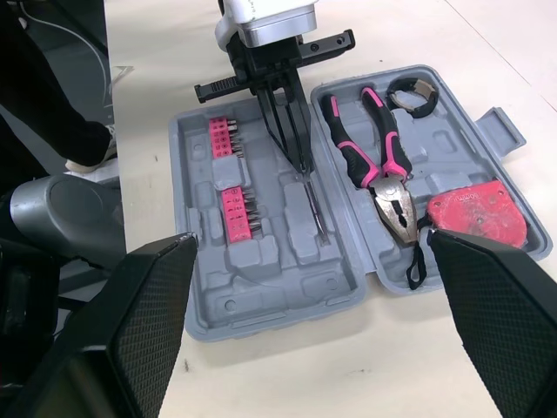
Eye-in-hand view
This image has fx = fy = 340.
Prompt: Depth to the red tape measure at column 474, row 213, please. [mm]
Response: 241 millimetres

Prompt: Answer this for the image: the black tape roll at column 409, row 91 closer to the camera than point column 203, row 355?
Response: no

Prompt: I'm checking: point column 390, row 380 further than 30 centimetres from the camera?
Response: no

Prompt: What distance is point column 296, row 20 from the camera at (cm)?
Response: 18.9 centimetres

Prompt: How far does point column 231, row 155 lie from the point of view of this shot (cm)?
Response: 28.5 centimetres

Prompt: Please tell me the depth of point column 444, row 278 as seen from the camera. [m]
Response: 0.094 metres

